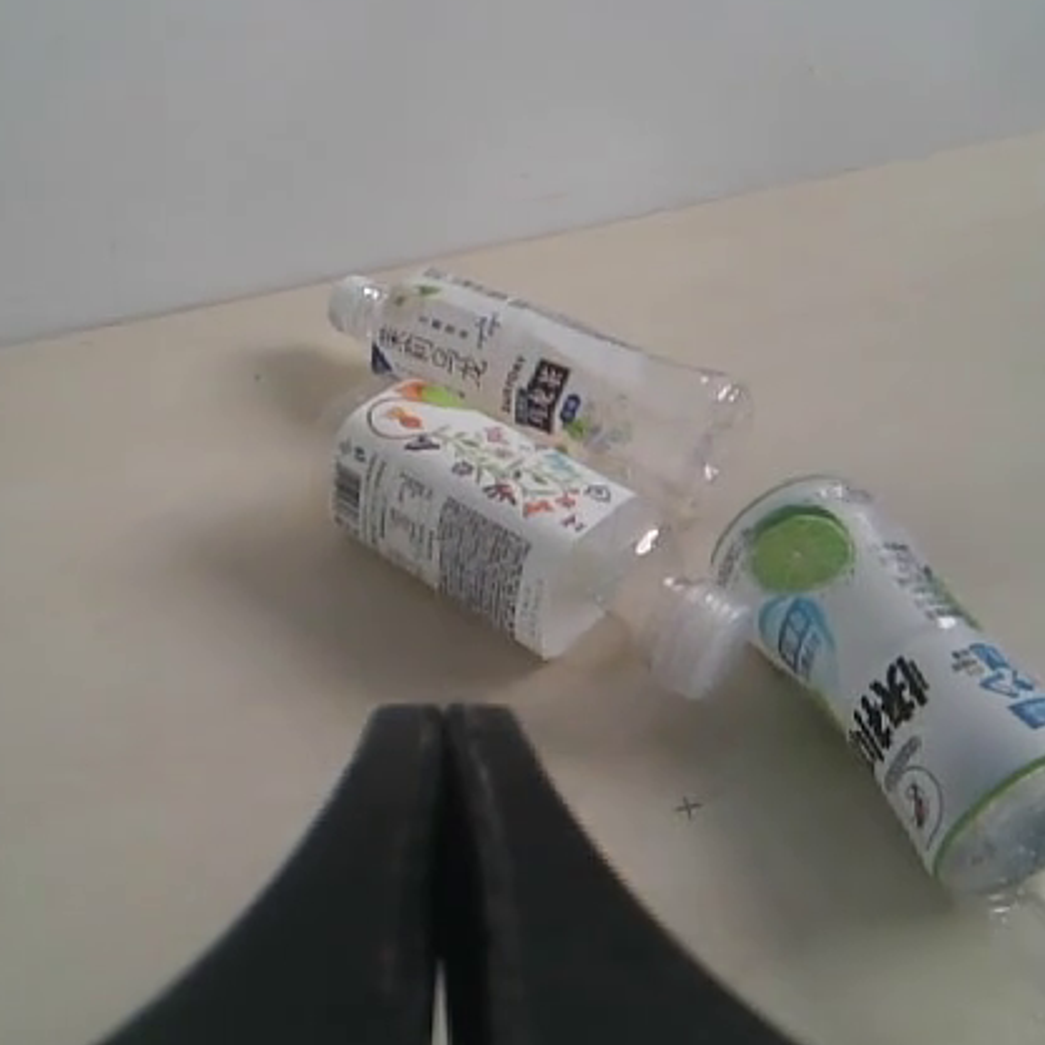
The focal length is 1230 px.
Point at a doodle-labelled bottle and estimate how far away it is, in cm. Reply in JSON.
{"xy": [483, 518], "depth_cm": 45.0}
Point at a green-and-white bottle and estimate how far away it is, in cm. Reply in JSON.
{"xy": [935, 722], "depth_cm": 38.1}
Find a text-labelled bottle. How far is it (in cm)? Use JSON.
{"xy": [536, 380], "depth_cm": 53.5}
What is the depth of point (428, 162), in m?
0.685
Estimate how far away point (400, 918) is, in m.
0.080
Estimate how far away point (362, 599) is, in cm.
49.4
